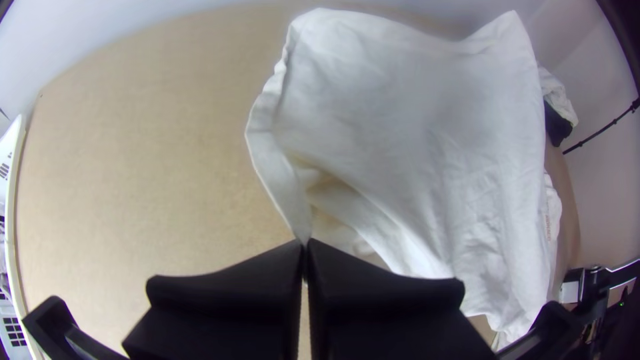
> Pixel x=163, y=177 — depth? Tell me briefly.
0.169 m.
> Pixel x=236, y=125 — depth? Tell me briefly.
0.192 m.
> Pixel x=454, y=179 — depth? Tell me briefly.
0.192 m.
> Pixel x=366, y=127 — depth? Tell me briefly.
0.199 m.
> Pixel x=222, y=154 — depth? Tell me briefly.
0.182 m.
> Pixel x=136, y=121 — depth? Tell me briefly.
0.179 m.
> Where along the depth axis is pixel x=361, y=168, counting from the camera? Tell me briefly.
Roughly 0.184 m from the viewpoint.
